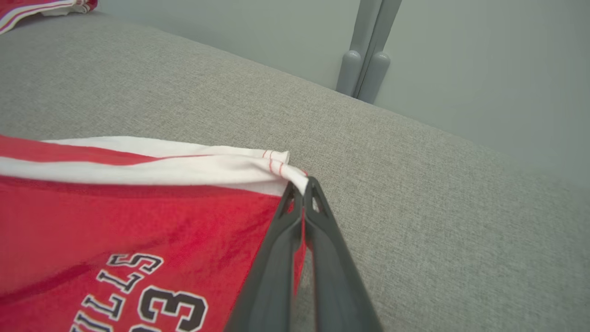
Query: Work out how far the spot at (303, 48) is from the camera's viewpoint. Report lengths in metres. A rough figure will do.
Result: 0.51m
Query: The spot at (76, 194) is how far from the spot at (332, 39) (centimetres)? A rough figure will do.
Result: 48cm
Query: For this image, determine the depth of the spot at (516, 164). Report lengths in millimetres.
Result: 200mm
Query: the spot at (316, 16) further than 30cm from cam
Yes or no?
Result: yes
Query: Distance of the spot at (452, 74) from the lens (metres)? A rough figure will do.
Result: 0.43m
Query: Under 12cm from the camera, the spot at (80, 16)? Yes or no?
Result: no
